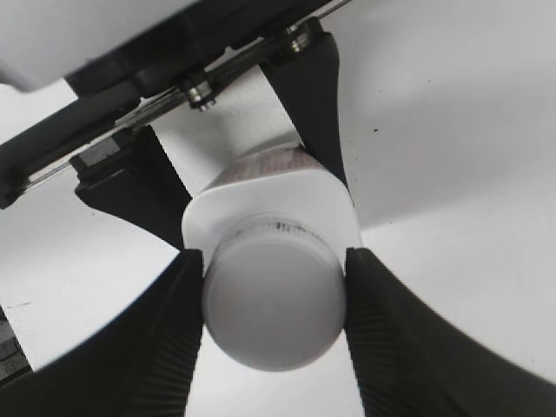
Compared to 7 centimeters, is the white ribbed cap wider? Return JSON.

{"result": false}

